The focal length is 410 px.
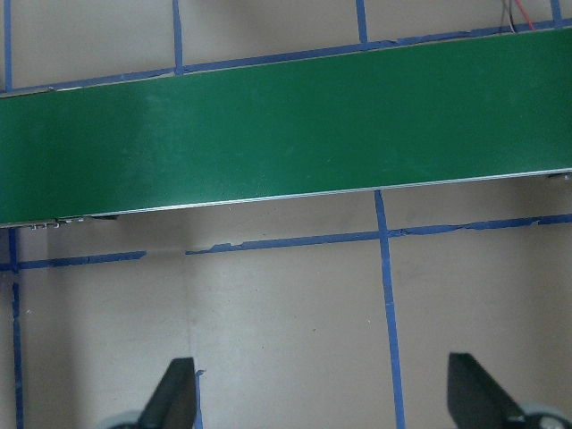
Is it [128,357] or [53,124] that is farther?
[128,357]

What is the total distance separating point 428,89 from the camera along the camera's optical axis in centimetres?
44.4

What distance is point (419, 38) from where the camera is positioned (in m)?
0.518

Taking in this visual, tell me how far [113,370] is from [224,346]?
15.1 cm

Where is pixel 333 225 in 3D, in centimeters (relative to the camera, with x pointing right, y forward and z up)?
(5.5, 51.7, -1.5)

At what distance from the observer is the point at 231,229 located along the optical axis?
530 millimetres

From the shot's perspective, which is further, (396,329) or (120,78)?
(120,78)

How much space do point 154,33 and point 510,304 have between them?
0.570 m

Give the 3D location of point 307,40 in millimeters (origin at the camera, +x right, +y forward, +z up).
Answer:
(22, 532, 223)

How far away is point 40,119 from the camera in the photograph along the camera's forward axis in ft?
1.557

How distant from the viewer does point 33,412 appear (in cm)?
54.0

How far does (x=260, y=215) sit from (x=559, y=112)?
13.77 inches

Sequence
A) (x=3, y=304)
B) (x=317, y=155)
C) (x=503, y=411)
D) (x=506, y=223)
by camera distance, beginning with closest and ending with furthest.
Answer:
1. (x=503, y=411)
2. (x=317, y=155)
3. (x=506, y=223)
4. (x=3, y=304)

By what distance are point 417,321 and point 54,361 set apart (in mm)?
470

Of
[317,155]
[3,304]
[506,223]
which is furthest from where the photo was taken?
[3,304]

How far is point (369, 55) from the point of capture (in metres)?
0.451

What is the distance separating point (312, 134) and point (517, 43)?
23.7 cm

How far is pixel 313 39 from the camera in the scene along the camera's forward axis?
1.743 feet

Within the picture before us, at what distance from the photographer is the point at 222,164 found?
1.500 ft

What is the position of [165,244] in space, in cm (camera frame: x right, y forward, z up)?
(-16.1, 53.7, -4.0)

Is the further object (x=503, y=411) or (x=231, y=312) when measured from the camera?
(x=231, y=312)

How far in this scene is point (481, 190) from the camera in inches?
19.78

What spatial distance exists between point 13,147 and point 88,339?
255 mm
